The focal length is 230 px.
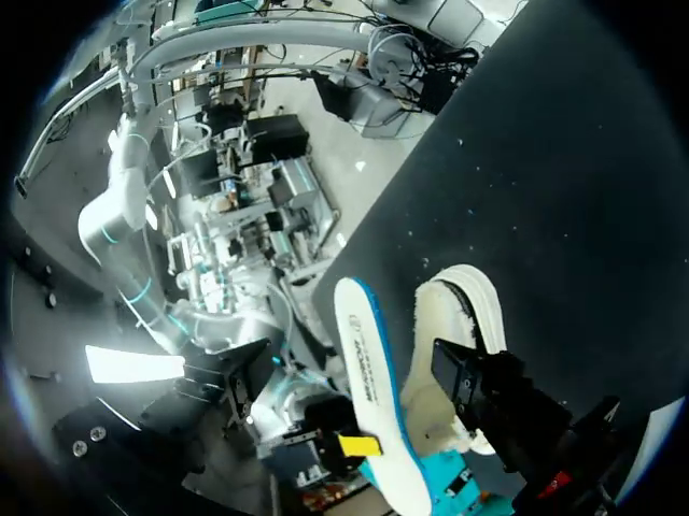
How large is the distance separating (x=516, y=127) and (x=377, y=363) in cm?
20.0

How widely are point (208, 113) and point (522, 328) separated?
417.7cm

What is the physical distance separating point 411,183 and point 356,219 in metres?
1.445

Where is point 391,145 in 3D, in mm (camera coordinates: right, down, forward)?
(223, -639, 1099)

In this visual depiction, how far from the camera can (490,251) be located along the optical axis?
0.593ft

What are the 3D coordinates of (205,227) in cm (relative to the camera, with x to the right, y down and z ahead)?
(-118.1, -29.9, 157.2)

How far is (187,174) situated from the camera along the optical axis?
1599mm

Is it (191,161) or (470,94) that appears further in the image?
(191,161)

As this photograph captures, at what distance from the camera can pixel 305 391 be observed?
1.014ft

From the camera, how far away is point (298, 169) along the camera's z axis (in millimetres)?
1889

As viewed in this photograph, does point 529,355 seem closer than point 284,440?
Yes

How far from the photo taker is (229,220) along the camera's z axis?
1.887 meters

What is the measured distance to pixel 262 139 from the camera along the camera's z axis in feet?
5.447

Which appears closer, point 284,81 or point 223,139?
point 284,81

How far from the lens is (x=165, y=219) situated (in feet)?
12.781

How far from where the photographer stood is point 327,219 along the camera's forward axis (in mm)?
1907

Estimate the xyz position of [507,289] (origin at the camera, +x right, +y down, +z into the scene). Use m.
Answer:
(0.147, 0.024, 0.175)

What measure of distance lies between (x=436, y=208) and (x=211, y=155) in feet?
7.073

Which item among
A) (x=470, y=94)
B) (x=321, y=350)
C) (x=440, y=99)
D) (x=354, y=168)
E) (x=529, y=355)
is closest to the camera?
(x=470, y=94)

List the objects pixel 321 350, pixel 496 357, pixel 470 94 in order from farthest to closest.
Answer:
pixel 321 350 → pixel 470 94 → pixel 496 357

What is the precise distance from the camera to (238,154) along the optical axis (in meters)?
1.883

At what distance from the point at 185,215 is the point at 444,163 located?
597.8 cm

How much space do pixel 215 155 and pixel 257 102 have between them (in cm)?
199.8
